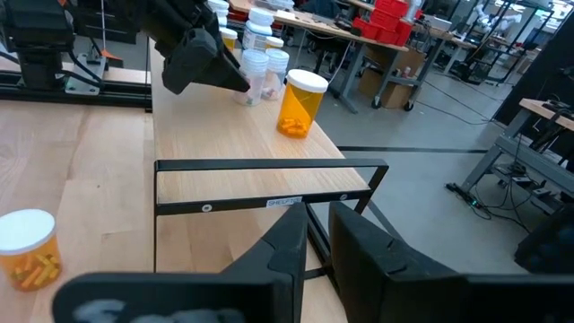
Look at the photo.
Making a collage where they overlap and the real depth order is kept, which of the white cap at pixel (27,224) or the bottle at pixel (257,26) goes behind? the bottle
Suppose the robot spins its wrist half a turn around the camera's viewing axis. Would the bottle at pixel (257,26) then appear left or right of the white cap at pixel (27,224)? left
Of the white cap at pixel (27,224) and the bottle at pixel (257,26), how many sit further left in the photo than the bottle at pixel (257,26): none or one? one
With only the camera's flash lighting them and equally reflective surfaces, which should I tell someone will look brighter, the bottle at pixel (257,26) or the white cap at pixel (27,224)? the white cap
